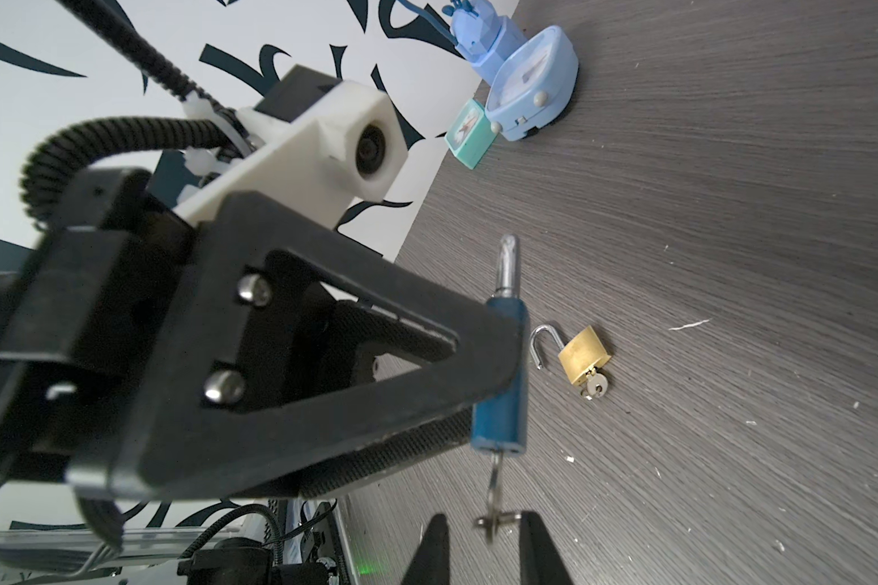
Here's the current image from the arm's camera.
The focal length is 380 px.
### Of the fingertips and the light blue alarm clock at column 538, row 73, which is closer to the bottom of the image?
the fingertips

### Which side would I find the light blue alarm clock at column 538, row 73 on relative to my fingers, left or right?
right

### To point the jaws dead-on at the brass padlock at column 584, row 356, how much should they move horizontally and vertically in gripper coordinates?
73 mm to the right and 62 mm down

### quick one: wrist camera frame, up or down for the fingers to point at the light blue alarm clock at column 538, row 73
up

